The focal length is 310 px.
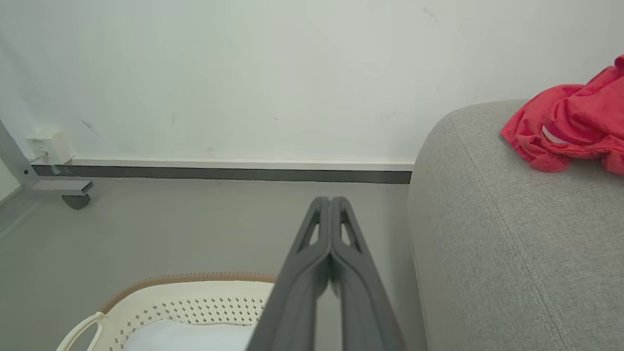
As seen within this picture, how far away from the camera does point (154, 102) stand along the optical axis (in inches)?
32.30

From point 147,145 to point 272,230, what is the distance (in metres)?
0.460

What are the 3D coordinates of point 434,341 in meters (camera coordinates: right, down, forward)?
(0.146, 0.200, 0.350)

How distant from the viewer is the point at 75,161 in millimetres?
961

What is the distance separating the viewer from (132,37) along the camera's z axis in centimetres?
73.1

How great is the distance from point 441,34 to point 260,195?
1.930 ft

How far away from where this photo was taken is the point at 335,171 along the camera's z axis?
84.5 cm

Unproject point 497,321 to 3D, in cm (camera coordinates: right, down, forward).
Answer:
(14.9, 11.8, 23.0)

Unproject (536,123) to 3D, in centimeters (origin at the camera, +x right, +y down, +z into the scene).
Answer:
(23.1, -5.4, 29.9)

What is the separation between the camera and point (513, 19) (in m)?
0.581

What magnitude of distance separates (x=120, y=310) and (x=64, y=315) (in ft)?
0.890

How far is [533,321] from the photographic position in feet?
0.675

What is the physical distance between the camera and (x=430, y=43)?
0.633 m

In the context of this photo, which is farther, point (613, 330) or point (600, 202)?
point (600, 202)

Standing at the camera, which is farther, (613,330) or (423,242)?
(423,242)

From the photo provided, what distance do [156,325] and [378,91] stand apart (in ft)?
2.069

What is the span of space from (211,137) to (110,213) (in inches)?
13.33

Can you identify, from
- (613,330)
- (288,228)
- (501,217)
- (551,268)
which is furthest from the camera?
(288,228)

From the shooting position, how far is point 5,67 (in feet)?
2.706

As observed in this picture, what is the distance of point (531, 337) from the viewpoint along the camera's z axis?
7.92 inches

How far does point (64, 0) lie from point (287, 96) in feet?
1.746

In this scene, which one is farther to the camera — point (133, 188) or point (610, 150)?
point (133, 188)

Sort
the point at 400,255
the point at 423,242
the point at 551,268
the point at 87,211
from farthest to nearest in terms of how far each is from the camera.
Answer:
the point at 87,211 > the point at 400,255 > the point at 423,242 > the point at 551,268
